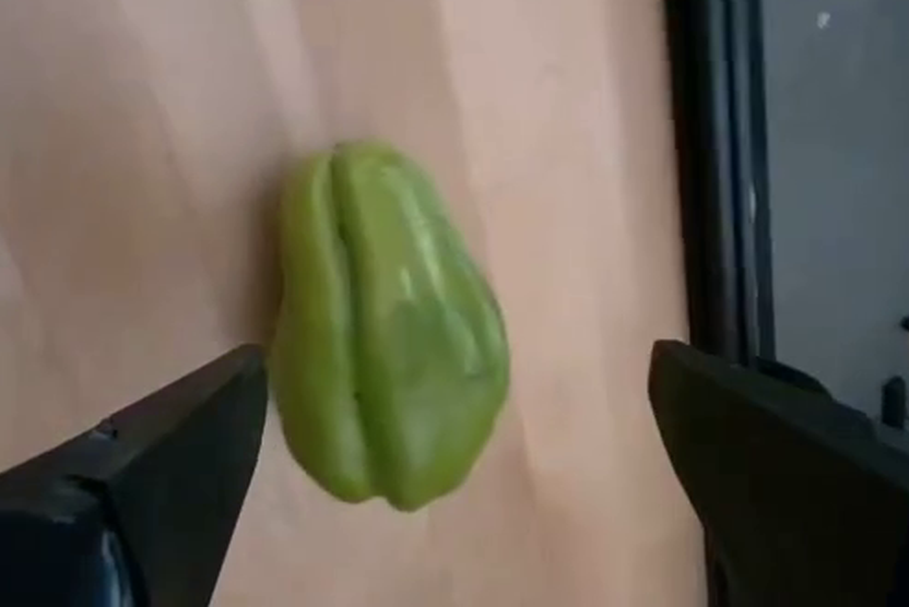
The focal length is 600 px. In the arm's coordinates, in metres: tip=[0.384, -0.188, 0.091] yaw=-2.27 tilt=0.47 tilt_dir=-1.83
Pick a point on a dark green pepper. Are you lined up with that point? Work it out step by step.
Dark green pepper: at (388, 360)
Spot straight below the gripper: (357, 320)
Offset right in the image ≈ 0.007 m
Offset up in the image ≈ -0.010 m
Image right, in the arm's axes = (cos(yaw), sin(yaw)) = (cos(-2.27), sin(-2.27)) = (-0.644, -0.765)
Image up, in the arm's axes = (-sin(yaw), cos(yaw)) = (0.765, -0.644)
Move = offset right · image right + offset up · image up = 0.007 · (-0.644, -0.765) + (-0.010) · (0.765, -0.644) = (-0.012, 0.001) m
New position = tip + move = (0.384, -0.188) + (-0.012, 0.001) = (0.372, -0.187) m
Length of the move = √((-0.012)² + 0.001²) = 0.012 m
Lined up (within 0.02 m)? 0.012 < 0.02, so yes
